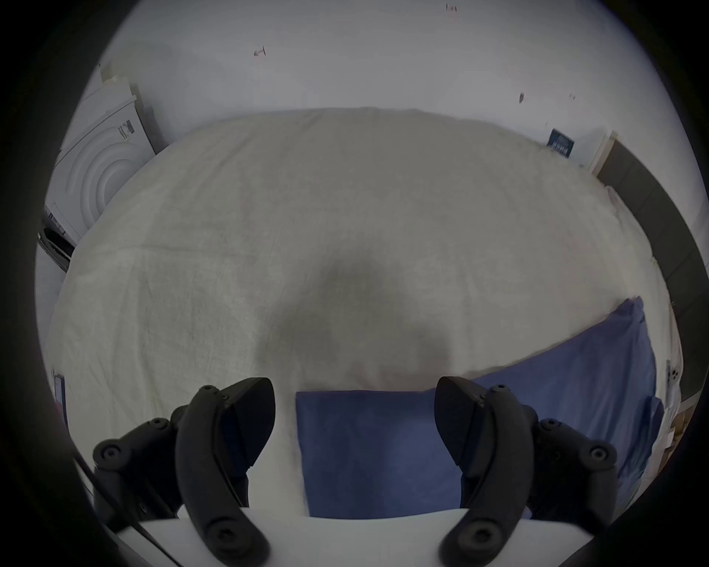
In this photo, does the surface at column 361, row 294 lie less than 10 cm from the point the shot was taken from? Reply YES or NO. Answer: NO
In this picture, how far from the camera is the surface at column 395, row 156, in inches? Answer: Approximately 11.5 in.
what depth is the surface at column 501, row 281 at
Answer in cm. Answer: 17.2 cm or so.
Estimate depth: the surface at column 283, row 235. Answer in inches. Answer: I'd estimate 7.7 in.
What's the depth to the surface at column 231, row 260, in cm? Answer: Roughly 18.2 cm.
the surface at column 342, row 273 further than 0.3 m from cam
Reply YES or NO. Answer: NO
